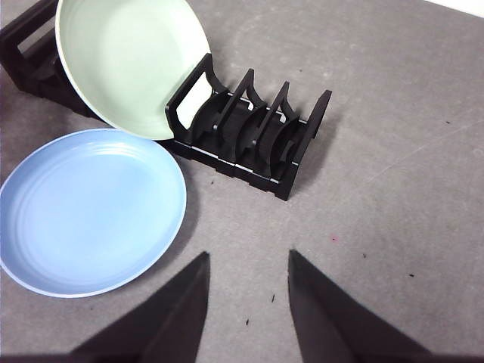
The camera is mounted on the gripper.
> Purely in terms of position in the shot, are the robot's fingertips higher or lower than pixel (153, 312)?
higher
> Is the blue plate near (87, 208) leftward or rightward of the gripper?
left
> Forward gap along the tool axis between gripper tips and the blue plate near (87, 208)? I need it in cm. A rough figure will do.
24
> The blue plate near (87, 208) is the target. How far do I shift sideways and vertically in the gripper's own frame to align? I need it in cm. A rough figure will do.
18 to the left / 10 down
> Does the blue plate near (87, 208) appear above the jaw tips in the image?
yes
